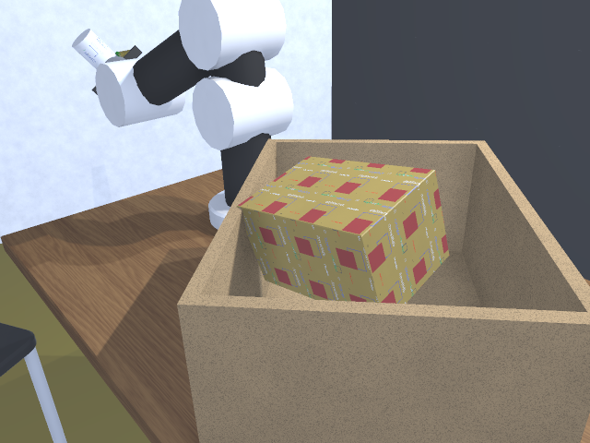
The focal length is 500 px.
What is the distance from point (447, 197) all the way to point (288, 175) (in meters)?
0.28

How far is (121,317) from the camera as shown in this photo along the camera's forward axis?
63.2 cm

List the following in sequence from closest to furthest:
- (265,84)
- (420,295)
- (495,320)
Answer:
(495,320), (420,295), (265,84)

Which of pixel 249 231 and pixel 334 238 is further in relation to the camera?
pixel 249 231

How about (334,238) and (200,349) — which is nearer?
(200,349)

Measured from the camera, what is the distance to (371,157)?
0.70 meters

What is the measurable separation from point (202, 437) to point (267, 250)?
0.19 meters

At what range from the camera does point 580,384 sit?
0.35m

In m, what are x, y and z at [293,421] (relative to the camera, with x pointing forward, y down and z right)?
(0.404, 0.161, -0.001)

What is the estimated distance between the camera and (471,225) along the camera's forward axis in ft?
2.26

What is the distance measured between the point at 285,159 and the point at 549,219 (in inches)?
21.83

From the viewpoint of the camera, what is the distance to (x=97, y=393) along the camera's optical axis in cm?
158.7

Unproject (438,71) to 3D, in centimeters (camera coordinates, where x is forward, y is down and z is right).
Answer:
(102.6, -30.7, 29.4)

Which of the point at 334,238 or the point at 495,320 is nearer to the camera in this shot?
the point at 495,320

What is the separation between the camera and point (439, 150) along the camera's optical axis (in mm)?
684

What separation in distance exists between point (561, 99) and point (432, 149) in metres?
0.35

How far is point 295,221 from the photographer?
452 mm

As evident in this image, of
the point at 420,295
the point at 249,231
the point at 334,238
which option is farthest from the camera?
the point at 420,295

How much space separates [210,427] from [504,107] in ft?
2.63

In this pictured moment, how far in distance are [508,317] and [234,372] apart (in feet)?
0.67

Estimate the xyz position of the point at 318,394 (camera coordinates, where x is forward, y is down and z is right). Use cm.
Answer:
(38.8, 13.4, 1.8)

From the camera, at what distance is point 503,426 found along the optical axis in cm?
38.0

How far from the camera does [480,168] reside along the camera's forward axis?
648mm
